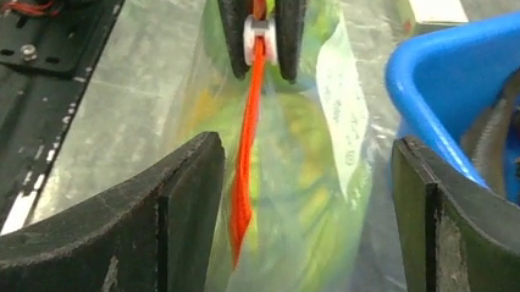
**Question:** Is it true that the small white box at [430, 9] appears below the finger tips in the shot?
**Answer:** no

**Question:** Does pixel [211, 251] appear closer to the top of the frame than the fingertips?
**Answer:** no

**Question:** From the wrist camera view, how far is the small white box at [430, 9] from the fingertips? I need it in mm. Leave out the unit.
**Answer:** 407

